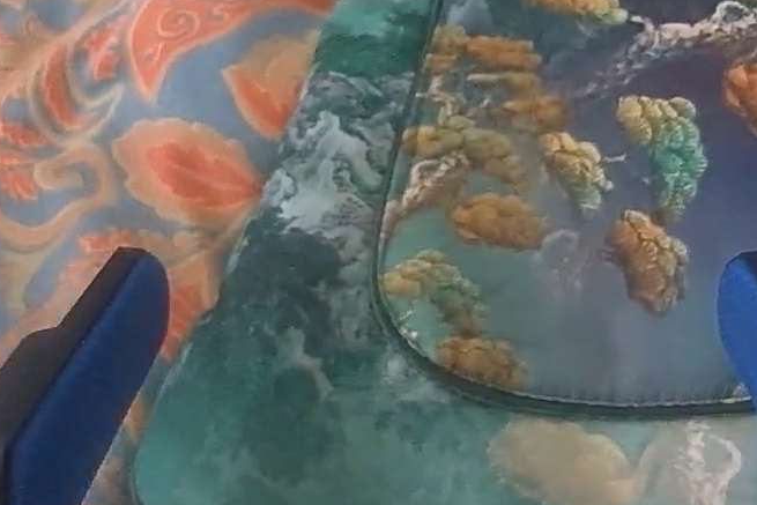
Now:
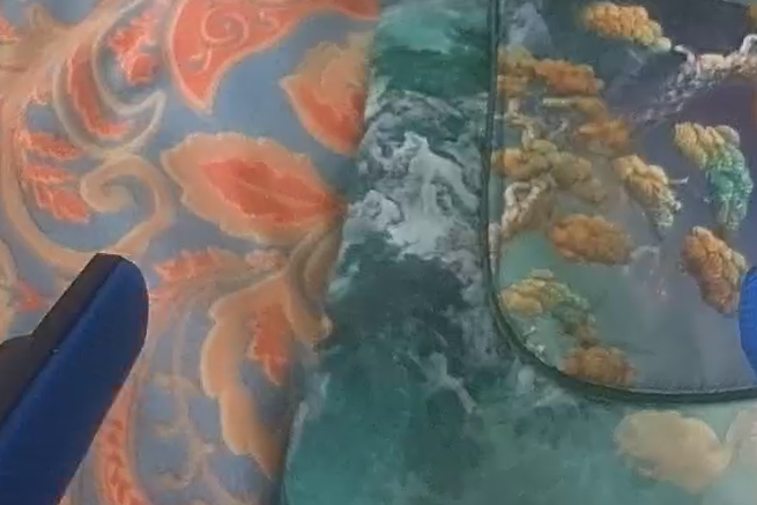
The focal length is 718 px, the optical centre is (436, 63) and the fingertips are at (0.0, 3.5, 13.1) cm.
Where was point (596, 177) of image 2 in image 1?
[516, 154]
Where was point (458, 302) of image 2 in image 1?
[332, 279]
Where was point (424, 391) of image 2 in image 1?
[273, 366]
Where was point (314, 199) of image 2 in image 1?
[243, 184]
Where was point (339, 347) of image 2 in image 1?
[210, 318]
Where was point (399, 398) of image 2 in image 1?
[247, 370]
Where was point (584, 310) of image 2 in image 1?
[471, 296]
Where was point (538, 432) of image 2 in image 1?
[401, 428]
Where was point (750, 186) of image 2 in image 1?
[704, 164]
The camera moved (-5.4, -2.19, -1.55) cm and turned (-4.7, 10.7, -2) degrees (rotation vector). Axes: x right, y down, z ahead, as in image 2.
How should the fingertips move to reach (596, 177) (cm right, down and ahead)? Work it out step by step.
Same point in image 1: (516, 154)
Lens distortion: small
With the camera's turn undone = (516, 154) rotated by (4.7, -10.7, 2) degrees = (379, 95)
Shift in x = 379 - 596 = -217 px
Pixels from centre = 379 - 436 = -57 px
Depth = (focal length × move right - pixels from centre × move ahead) / shift = (718 × (-5.4) - (-57) × (-1.55)) / (-217) = (-3877.2 - 88.35) / (-217) = -3965.55 / (-217) = 18.3 cm
Right of the camera ≈ 4.2 cm
Down from the camera ≈ 3.0 cm
From the fingertips = (right, down, depth) - fingertips = (4.2, 3.0, 18.3) - (0.0, 3.5, 13.1) = (4.2, -0.5, 5.2) cm
Is that point where the fingertips would close? no
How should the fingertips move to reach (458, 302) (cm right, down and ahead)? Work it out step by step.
Same point in image 1: (332, 279)
Lens distortion: small
With the camera's turn undone = (332, 279) rotated by (4.7, -10.7, 2) degrees = (187, 218)
Shift in x = 187 - 458 = -271 px
Pixels from centre = 187 - 436 = -249 px
Depth = (focal length × move right - pixels from centre × move ahead) / shift = (718 × (-5.4) - (-249) × (-1.55)) / (-271) = (-3877.2 - 385.95) / (-271) = -4263.15 / (-271) = 15.7 cm
Right of the camera ≈ 0.5 cm
Down from the camera ≈ 5.5 cm
From the fingertips = (right, down, depth) - fingertips = (0.5, 5.5, 15.7) - (0.0, 3.5, 13.1) = (0.5, 2.0, 2.6) cm
Is that point where the fingertips would close? no
